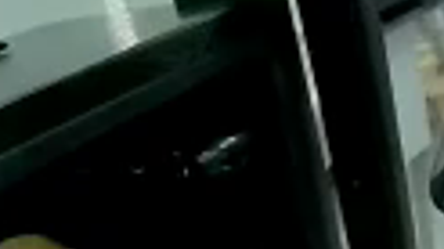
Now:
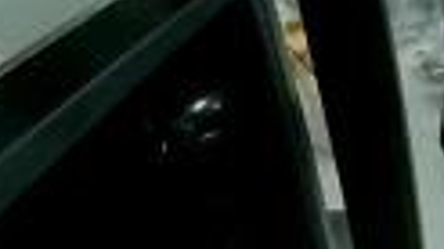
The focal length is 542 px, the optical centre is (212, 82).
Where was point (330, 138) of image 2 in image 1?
[334, 180]
